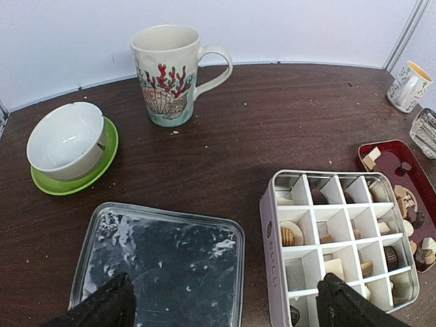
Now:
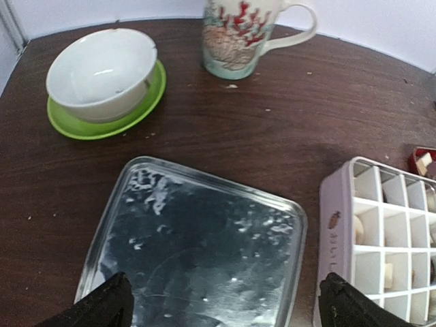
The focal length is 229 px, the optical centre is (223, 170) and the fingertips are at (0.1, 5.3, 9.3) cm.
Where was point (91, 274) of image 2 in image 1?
[78, 298]
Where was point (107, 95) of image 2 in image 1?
[75, 157]
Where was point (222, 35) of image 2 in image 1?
[154, 94]
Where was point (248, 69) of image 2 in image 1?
[186, 114]
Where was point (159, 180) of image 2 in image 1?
[121, 219]
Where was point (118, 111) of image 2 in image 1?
[85, 169]
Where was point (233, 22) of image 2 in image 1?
[158, 82]
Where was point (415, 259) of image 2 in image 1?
[369, 250]
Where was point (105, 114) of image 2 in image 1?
[75, 173]
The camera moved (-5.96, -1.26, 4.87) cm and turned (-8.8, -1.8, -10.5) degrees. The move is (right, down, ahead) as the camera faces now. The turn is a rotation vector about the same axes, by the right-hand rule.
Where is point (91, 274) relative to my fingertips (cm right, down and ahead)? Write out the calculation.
Same point in image 1: (78, 298)
Lens distortion: too large to triangulate
Estimated depth: about 17.2 cm
Right of the camera: about -12.2 cm
Down from the camera: about 9.6 cm
Offset = (right, down, depth) - fingertips = (-12.2, 9.6, 17.2) - (0.1, 5.3, 9.3) = (-12.3, 4.3, 7.9) cm
Is that point where the fingertips would close? no
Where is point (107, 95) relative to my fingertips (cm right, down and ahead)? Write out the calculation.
Same point in image 1: (75, 157)
Lens distortion: too large to triangulate
Estimated depth: about 23.4 cm
Right of the camera: about -13.6 cm
Down from the camera: about -8.7 cm
Offset = (right, down, depth) - fingertips = (-13.6, -8.7, 23.4) - (0.1, 5.3, 9.3) = (-13.7, -14.0, 14.1) cm
Is that point where the fingertips would close? no
